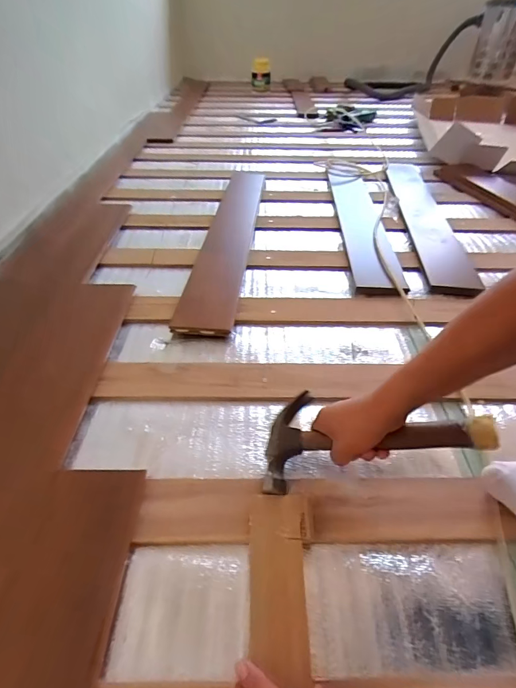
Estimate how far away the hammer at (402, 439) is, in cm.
46.6
